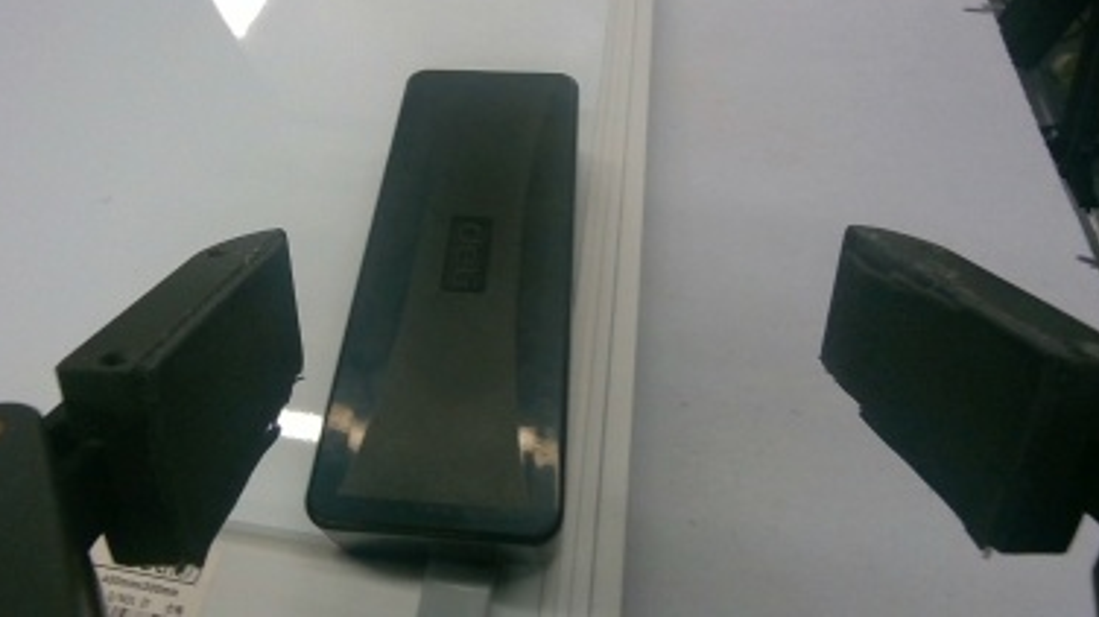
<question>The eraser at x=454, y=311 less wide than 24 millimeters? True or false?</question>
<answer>False.</answer>
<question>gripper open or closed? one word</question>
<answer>open</answer>
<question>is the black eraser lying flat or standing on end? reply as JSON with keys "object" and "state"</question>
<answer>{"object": "black eraser", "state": "lying flat"}</answer>
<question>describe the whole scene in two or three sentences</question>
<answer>A black, rounded rectangular eraser rests on a glossy white board, close to the board's pale ridged edge. Two black gripper fingers show at the left and right, with a plain light surface beyond the board. Part of a printed label shows at the bottom left, and some dark clutter is cut off at the top right.</answer>
